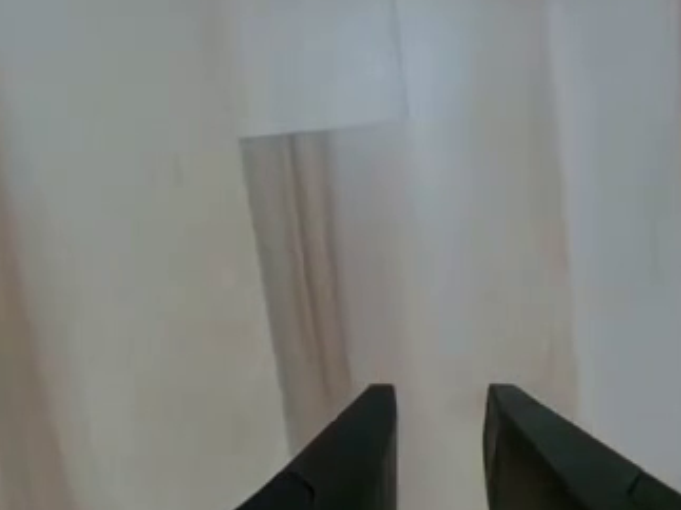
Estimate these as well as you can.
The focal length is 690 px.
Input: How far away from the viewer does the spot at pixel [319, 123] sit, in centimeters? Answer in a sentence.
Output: The depth at the spot at pixel [319, 123] is 17.4 centimetres.
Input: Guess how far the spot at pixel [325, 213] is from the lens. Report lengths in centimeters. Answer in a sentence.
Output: In camera coordinates, the spot at pixel [325, 213] has a depth of 17.5 centimetres.
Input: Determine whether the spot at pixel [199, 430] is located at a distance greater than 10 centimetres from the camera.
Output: yes
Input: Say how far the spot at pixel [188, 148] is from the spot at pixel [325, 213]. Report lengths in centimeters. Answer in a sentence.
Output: Taking depth into account, the spot at pixel [188, 148] and the spot at pixel [325, 213] are 3.7 centimetres apart.
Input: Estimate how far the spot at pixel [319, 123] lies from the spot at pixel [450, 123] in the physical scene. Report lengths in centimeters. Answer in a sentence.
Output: The 3D distance between the spot at pixel [450, 123] and the spot at pixel [319, 123] comes to 3.5 centimetres.
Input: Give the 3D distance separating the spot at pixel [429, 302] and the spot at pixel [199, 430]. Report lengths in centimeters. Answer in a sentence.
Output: The straight-line distance between the spot at pixel [429, 302] and the spot at pixel [199, 430] is 6.8 centimetres.
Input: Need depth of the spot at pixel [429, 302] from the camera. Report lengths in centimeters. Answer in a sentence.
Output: The spot at pixel [429, 302] appears at a camera distance of 18.3 centimetres.
